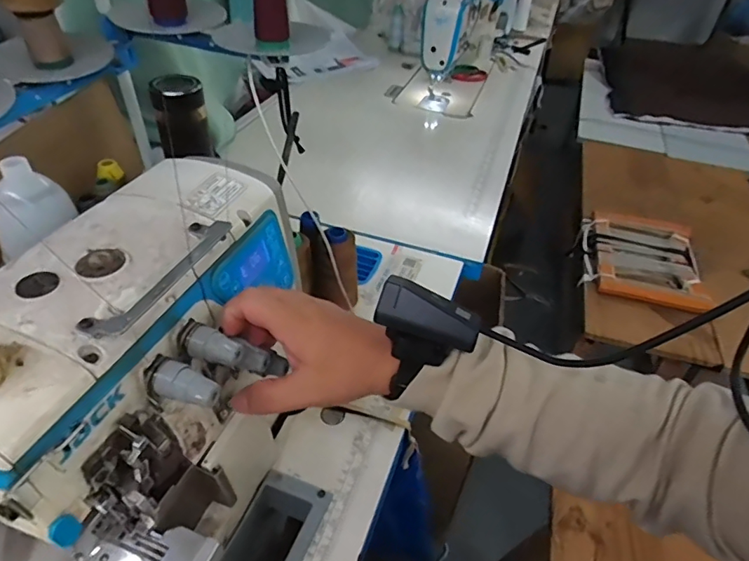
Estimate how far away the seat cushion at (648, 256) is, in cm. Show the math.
Endpoints: (582, 275), (714, 304)
True size ~ 34.6 cm
Apparent size = sqrt((714 - 582)**2 + (304 - 275)**2) = 135 px
Focal length ~ 500 px
Distance = focal length * true size / apparent size = 500 * 34.6 / 135 = 128.1 cm
